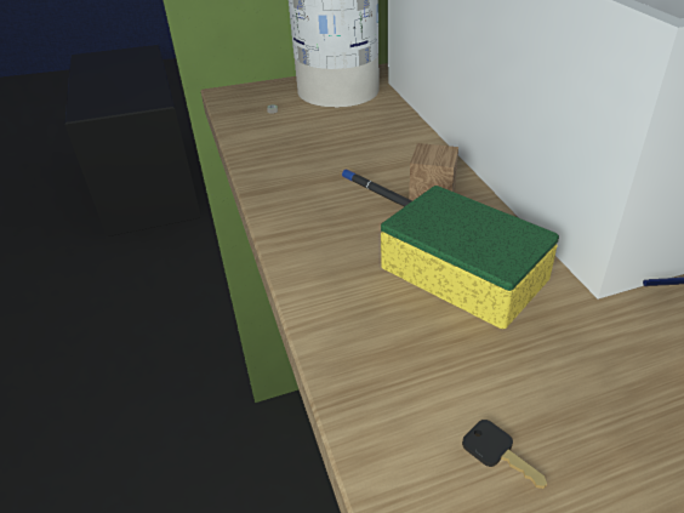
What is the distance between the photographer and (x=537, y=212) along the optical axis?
1.349 ft

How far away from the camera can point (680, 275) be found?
37.7 centimetres

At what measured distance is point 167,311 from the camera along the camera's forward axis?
5.530 feet

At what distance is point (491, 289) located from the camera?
335mm

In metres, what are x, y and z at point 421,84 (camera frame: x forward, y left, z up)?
(0.564, -0.078, 0.167)

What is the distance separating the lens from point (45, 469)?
51.76 inches

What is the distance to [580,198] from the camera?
0.359 m

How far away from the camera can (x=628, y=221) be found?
32.9cm

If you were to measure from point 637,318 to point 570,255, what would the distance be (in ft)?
0.195

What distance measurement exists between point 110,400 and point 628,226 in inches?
54.06

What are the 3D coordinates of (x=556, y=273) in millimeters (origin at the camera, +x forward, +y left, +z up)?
(386, -145, -11)

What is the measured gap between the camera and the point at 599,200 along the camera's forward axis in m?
0.341

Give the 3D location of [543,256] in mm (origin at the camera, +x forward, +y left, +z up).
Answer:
(348, -124, 0)

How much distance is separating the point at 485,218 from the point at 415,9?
0.263 m

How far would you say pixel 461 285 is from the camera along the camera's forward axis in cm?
35.1
